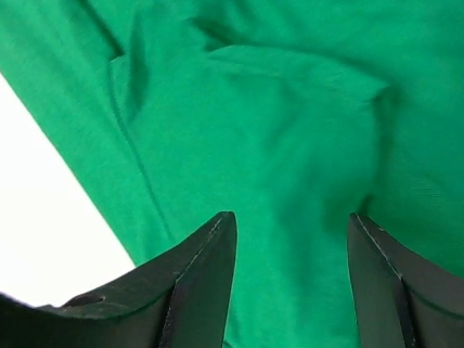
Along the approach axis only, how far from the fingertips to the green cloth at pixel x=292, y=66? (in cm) 3.8 centimetres from the fingertips.
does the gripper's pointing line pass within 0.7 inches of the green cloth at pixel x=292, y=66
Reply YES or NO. NO
